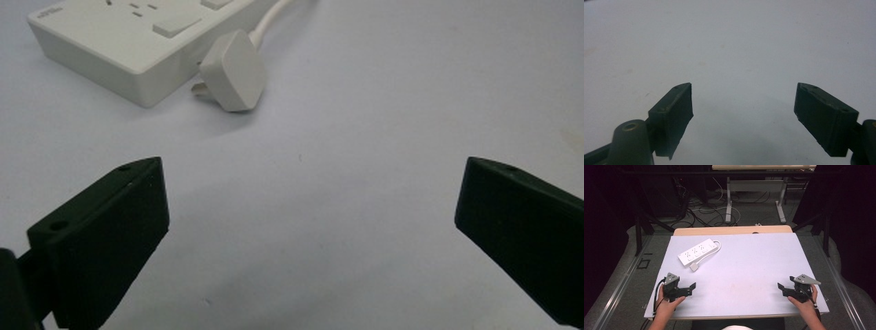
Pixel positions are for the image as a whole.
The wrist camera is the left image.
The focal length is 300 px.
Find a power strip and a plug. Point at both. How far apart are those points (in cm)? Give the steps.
Power strip: pixel (130, 41), depth ~ 16.8 cm
Plug: pixel (236, 70), depth ~ 15.8 cm
Gap in the image plane ~ 6.5 cm
Depth gap = 16.8 - 15.8 = 1.0 cm
Distance = sqrt(gap in the image plane**2 + depth gap**2) = sqrt(6.5**2 + 1.0**2) = 6.6 cm
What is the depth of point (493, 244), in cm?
8.0
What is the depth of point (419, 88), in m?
0.211
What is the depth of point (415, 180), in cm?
16.2
